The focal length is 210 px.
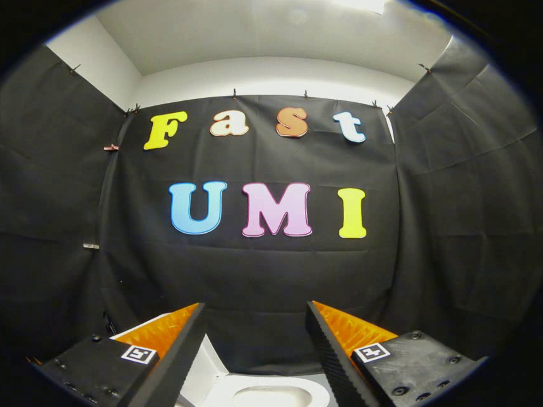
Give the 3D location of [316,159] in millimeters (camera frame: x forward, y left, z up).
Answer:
(1192, -270, 304)

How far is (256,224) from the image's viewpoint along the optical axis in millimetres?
1008

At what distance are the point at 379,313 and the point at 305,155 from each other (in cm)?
116.9

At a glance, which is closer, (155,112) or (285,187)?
(285,187)

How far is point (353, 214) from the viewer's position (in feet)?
3.487

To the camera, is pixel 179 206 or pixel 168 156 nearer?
pixel 179 206

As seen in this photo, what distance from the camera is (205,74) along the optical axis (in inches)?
62.37

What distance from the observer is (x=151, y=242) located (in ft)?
3.048

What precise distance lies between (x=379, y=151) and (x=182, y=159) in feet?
4.229

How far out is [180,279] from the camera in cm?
88.7

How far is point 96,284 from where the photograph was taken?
0.778 metres

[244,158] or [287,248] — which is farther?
[244,158]

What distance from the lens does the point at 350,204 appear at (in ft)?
3.555

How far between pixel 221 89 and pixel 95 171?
123.9cm

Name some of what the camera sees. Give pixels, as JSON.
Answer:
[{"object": "toilet", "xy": [264, 401]}, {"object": "lid", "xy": [206, 367]}]

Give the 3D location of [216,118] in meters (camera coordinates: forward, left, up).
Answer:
(1.310, 0.376, 0.689)

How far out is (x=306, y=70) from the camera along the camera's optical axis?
159.3 cm

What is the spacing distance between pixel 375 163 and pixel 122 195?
160.8 centimetres
